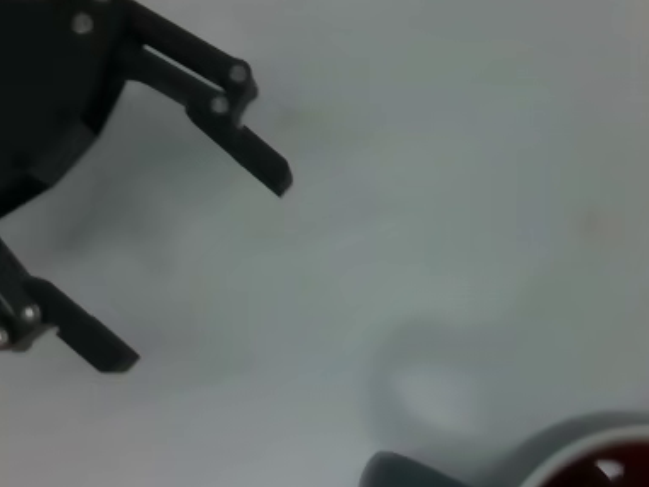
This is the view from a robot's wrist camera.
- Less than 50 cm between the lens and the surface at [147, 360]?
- Yes
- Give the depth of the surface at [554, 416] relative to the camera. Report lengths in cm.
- 32.6 cm
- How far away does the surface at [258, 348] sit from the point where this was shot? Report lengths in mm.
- 346 mm
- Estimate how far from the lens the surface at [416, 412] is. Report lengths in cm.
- 33.3 cm
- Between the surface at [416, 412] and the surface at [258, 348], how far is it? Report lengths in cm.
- 5.7 cm
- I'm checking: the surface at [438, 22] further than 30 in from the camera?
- No
